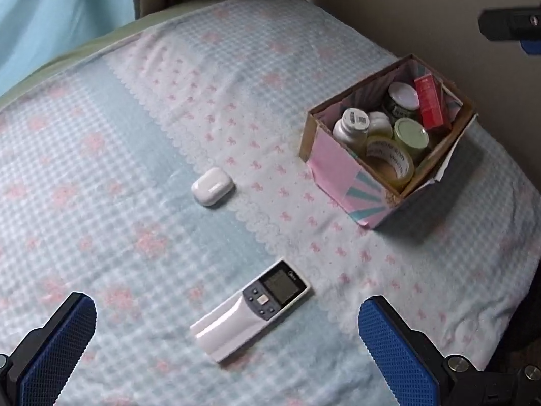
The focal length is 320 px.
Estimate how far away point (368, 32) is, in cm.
82.3
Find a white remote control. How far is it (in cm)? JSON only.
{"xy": [251, 309], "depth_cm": 37.1}
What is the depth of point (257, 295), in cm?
38.0
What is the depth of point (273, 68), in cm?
58.7
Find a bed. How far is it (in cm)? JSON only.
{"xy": [76, 211], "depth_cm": 44.6}
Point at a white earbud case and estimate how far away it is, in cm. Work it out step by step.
Location: (212, 186)
Opposite edges: (196, 200), (228, 174)
Size in pixels = sqrt((228 - 196)**2 + (200 - 174)**2) = 41 px
True size ~ 6.0 cm
Distance from the camera = focal length * true size / size in pixels = 320 * 6.0 / 41 = 46.8 cm
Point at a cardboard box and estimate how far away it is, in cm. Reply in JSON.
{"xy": [335, 166], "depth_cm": 41.4}
